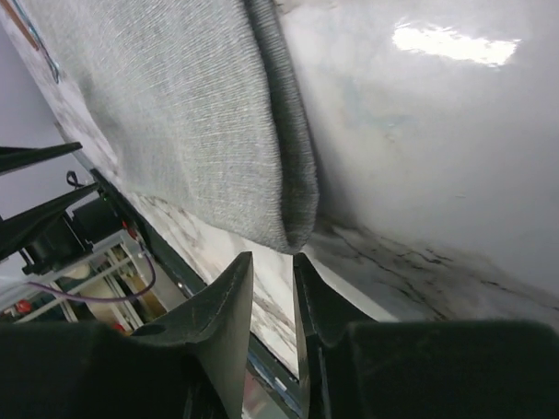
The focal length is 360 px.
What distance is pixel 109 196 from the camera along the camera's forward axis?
1.871 ft

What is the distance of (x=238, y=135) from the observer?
0.459 feet

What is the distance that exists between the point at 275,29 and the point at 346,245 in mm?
74

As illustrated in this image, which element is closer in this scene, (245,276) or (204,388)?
(204,388)

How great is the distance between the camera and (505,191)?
0.238 ft

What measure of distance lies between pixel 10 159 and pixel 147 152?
8.0 cm

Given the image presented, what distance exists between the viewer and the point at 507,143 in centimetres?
6.7

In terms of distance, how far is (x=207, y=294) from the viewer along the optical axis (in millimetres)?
100

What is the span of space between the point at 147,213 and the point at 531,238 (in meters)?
0.420

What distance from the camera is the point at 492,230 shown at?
79 millimetres

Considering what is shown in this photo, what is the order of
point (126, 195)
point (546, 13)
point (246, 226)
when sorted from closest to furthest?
point (546, 13) → point (246, 226) → point (126, 195)

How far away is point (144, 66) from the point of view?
0.181 meters

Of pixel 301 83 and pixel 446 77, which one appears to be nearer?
pixel 446 77

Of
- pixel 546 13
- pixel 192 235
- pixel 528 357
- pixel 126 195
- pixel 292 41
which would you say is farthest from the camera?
pixel 126 195

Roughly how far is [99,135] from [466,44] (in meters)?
0.421

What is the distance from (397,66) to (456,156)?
0.023 metres

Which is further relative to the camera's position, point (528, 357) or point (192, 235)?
point (192, 235)

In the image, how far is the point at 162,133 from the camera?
0.704ft

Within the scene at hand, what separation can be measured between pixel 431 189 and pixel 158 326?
7.0 cm

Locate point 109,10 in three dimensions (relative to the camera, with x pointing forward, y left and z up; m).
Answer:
(0.173, 0.081, 0.095)

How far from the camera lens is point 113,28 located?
0.183 m

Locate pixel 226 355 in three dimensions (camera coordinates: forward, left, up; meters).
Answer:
(0.088, 0.013, -0.036)

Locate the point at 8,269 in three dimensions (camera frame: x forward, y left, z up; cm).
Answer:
(47.9, 35.7, -7.9)
